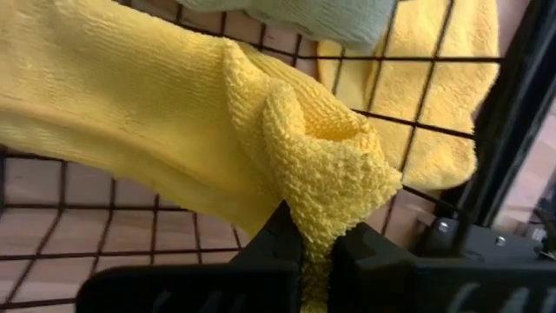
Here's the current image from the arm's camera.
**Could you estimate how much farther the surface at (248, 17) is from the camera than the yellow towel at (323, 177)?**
approximately 9.6cm

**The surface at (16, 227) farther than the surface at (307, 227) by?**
approximately 8.3cm

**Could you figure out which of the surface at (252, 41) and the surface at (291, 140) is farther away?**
the surface at (252, 41)

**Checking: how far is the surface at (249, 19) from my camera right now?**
approximately 17.6cm

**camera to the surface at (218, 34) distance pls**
approximately 17.1cm

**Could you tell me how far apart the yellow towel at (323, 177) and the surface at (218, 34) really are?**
approximately 13.2cm

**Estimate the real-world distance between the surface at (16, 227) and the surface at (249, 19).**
approximately 18.1cm

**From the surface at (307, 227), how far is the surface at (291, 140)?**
approximately 2.6cm

